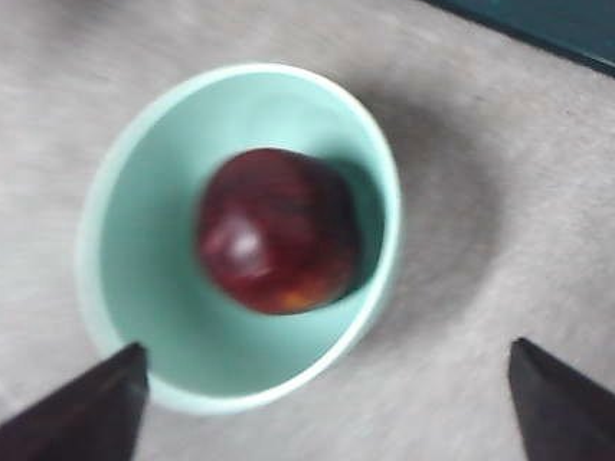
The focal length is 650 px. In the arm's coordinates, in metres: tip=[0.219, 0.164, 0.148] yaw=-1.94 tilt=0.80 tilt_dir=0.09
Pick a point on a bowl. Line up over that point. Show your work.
Bowl: pixel (136, 252)
Going straight down, the gripper lands at: (471, 393)
Error right in the image ~ -0.116 m
Error up in the image ~ 0.051 m
Image right, in the arm's axes = (cos(yaw), sin(yaw)) = (cos(-1.94), sin(-1.94)) = (-0.361, -0.933)
Image up, in the arm's axes = (-sin(yaw), cos(yaw)) = (0.933, -0.361)
Move = error right * image right + error up * image up = -0.116 * (-0.361, -0.933) + 0.051 * (0.933, -0.361) = (0.089, 0.090) m
New position = tip + move = (0.219, 0.164) + (0.089, 0.090) = (0.308, 0.254) m
Length of the move = sqrt(0.089**2 + 0.090**2) = 0.127 m
Lined up to begin with (within 0.02 m)? 0.127 >= 0.02, so no
